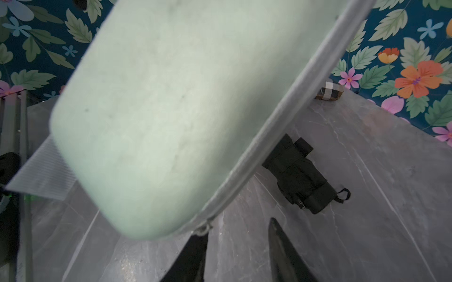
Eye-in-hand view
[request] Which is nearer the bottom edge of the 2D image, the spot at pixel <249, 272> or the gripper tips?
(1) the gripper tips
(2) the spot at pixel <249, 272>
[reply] (2)
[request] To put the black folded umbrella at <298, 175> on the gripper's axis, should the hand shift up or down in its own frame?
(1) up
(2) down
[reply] (2)
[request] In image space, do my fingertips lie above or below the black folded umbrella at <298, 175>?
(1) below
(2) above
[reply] (1)
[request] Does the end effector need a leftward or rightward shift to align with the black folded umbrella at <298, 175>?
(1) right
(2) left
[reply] (1)
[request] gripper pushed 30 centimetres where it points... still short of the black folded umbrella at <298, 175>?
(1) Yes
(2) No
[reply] (2)
